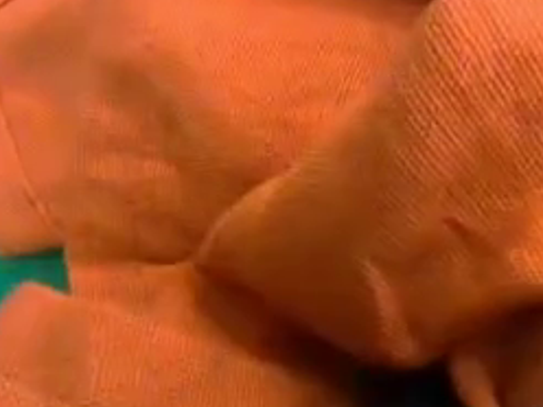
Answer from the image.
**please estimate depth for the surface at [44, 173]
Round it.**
12 centimeters

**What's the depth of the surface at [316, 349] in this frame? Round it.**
10 centimeters

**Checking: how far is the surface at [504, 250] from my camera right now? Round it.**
8 centimeters

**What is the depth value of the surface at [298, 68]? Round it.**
11 centimeters

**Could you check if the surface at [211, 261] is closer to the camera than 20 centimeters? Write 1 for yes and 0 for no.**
1

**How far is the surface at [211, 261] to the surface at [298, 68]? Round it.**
3 centimeters

